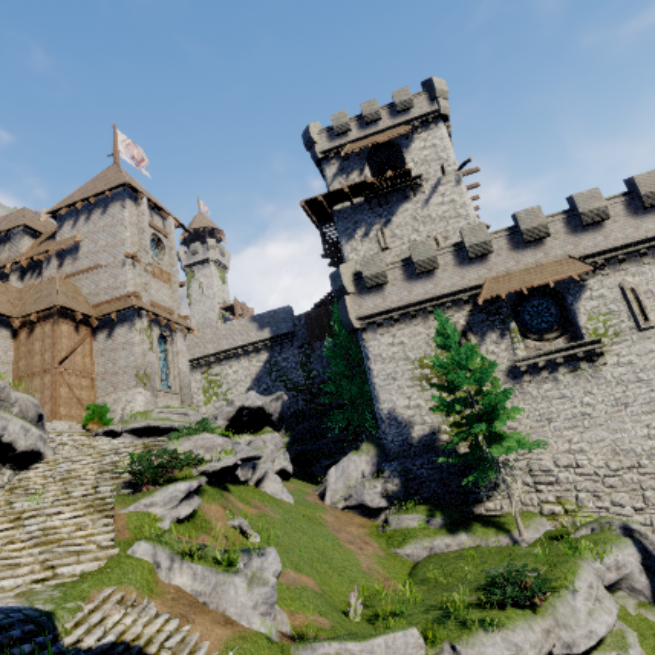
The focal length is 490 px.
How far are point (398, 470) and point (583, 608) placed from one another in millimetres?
11362

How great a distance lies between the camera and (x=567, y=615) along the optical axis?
1495cm

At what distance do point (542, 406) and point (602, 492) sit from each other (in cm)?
444

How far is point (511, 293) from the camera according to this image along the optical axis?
1068 inches

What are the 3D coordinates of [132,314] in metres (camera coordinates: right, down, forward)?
(-12.18, -0.87, 30.02)

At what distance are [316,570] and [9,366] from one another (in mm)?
21447

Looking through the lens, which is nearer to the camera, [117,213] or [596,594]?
[596,594]

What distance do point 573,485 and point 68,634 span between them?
2197 cm

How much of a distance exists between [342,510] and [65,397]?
16328 mm

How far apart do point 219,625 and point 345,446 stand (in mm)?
26512

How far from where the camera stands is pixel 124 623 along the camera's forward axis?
9740 mm

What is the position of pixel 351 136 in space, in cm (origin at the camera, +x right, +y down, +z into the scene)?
(183, -1524, 3820)

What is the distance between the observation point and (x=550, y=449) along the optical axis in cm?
2498

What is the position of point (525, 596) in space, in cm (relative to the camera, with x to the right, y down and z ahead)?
(582, 788, 1524)

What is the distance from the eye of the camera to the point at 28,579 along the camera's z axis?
35.6 ft

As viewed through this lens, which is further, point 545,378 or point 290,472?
point 290,472

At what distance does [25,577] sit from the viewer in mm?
10864

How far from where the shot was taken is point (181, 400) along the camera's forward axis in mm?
32654

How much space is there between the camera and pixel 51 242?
33664 millimetres

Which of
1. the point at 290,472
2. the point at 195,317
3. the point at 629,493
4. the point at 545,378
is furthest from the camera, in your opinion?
the point at 195,317

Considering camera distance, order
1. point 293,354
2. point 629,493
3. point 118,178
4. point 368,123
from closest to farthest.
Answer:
1. point 629,493
2. point 118,178
3. point 368,123
4. point 293,354

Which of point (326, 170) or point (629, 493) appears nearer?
point (629, 493)

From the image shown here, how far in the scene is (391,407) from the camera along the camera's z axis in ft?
90.5
